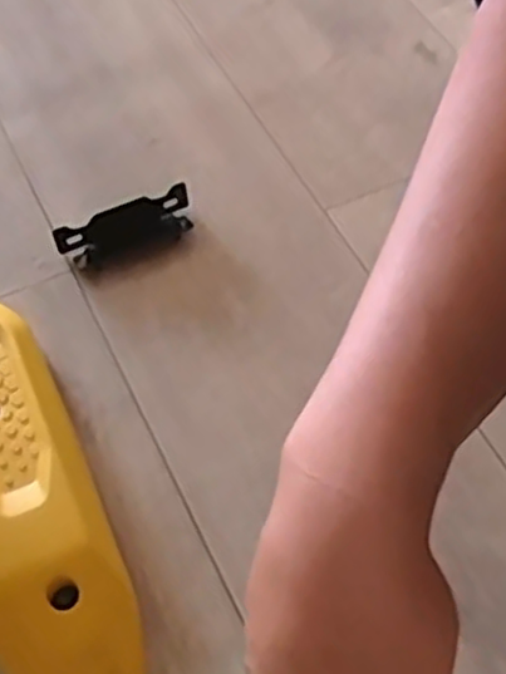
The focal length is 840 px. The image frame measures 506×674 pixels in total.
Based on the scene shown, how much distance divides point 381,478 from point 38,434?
1.067ft

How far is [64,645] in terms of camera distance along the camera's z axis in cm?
45.8

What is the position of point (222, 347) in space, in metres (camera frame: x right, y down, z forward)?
(-0.022, 0.008, 0.615)

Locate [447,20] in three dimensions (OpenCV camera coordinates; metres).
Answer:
(0.183, -0.295, 0.826)

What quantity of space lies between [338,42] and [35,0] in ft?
0.95

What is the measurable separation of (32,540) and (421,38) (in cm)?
59.4

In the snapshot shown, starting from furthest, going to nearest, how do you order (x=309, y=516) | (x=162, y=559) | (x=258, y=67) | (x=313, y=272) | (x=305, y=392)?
(x=258, y=67)
(x=313, y=272)
(x=305, y=392)
(x=162, y=559)
(x=309, y=516)

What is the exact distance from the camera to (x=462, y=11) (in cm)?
82.6

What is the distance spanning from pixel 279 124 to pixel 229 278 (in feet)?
0.58

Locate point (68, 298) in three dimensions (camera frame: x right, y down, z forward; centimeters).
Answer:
(-14.0, -2.9, 64.9)

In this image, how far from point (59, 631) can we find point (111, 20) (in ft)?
1.95

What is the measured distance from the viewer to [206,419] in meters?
0.57

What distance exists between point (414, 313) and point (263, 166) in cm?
47.1

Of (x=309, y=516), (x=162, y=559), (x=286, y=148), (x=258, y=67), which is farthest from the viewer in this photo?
(x=258, y=67)

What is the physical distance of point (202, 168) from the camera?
0.72 m

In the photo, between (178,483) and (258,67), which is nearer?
(178,483)

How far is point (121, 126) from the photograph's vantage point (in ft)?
2.52

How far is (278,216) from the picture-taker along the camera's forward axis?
691 mm

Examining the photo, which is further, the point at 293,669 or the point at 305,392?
the point at 305,392

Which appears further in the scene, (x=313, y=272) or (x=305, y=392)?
(x=313, y=272)

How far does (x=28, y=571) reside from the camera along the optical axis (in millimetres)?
466

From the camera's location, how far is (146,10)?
0.85 meters

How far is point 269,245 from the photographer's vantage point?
67.3 cm
